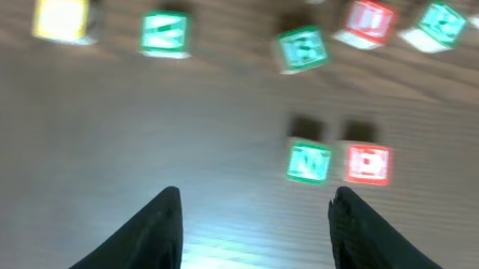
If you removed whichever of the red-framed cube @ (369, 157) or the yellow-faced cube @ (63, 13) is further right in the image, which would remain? the yellow-faced cube
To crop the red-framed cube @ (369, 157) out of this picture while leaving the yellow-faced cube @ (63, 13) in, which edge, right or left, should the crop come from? right
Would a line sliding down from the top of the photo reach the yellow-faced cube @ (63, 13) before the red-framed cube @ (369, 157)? yes
